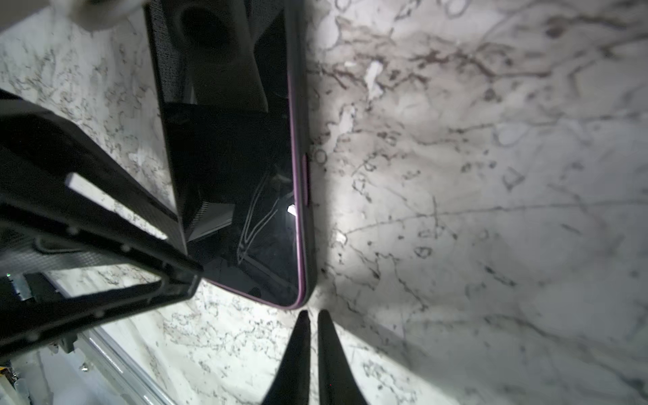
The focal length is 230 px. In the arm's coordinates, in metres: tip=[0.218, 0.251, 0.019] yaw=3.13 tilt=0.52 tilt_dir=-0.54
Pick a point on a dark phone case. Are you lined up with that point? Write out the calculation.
Dark phone case: at (304, 182)
Going straight down, the gripper lands at: (321, 309)
Gap right in the picture ~ -0.005 m
Gap up in the picture ~ 0.056 m
Picture right, in the arm's axes = (cos(yaw), sin(yaw)) = (cos(3.13), sin(3.13)) = (-1.000, 0.012)
Picture up, in the arm's axes = (-sin(yaw), cos(yaw)) = (-0.012, -1.000)
Move = gap right * picture right + gap up * picture up = -0.005 * (-1.000, 0.012) + 0.056 * (-0.012, -1.000) = (0.004, -0.056) m
Goal = tip + move = (0.218, 0.251) + (0.004, -0.056) = (0.222, 0.195) m
Distance to move = sqrt(0.004**2 + (-0.056)**2) = 0.056 m
Lined up (within 0.02 m)? 0.056 >= 0.02, so no
